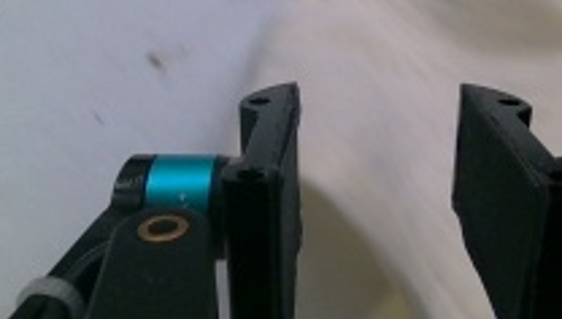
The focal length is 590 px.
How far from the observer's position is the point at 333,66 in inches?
7.34

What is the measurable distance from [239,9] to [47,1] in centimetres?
6.5

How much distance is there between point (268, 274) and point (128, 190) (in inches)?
0.87

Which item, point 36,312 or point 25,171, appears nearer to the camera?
point 36,312

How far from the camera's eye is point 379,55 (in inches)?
7.49

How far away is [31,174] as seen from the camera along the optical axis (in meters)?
0.172

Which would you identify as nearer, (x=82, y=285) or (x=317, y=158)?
(x=82, y=285)

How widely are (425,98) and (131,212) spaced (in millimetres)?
128

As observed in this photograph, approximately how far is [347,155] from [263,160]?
0.098m

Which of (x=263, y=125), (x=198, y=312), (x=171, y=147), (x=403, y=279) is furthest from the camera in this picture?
(x=171, y=147)

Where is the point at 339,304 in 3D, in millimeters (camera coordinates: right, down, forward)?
(16, 40, 166)

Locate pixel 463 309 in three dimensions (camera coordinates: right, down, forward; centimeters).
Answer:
(4.8, 3.9, 15.6)

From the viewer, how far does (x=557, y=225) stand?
0.072m

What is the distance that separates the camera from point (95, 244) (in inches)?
2.97

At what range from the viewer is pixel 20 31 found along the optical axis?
194mm

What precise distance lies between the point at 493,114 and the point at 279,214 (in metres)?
0.039

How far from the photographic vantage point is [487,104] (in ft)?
0.307

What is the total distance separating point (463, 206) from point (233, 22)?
0.424 ft

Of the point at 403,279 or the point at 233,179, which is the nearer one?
the point at 233,179

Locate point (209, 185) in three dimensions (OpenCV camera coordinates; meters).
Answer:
(-0.010, 0.003, 0.082)

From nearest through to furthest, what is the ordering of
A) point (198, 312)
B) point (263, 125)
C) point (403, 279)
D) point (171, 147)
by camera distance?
1. point (198, 312)
2. point (263, 125)
3. point (403, 279)
4. point (171, 147)

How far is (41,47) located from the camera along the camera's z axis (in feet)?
0.629

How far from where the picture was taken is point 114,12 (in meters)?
0.202
